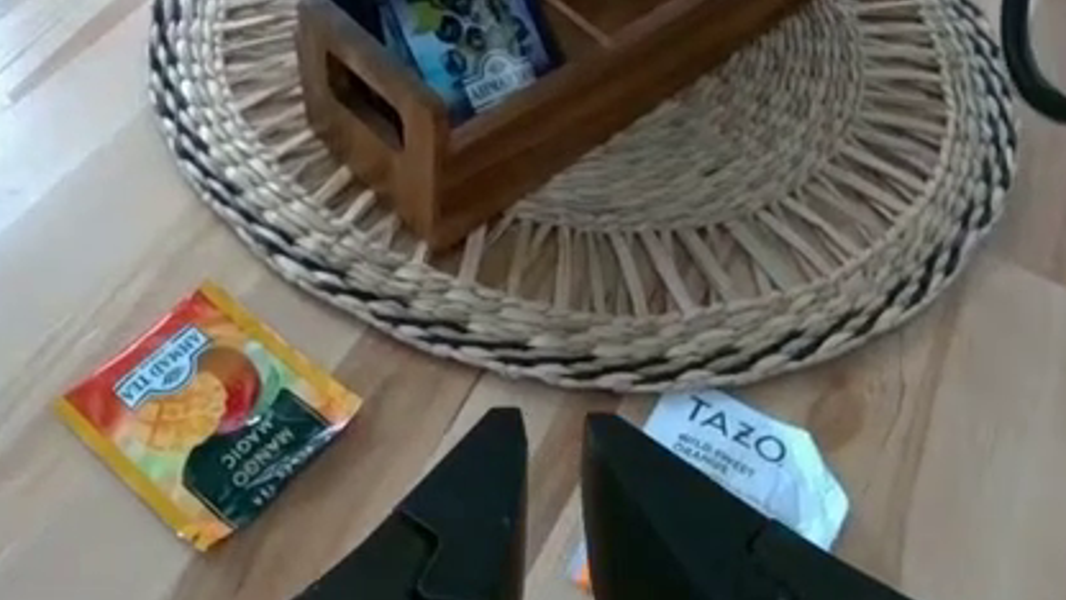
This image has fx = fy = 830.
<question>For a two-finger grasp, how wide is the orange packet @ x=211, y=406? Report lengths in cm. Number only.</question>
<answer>6.5</answer>
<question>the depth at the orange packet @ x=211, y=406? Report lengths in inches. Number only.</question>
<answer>10.4</answer>
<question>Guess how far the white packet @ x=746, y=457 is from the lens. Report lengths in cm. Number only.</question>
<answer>26.5</answer>
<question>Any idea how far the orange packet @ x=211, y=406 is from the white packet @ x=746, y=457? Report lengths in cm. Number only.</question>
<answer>17.1</answer>
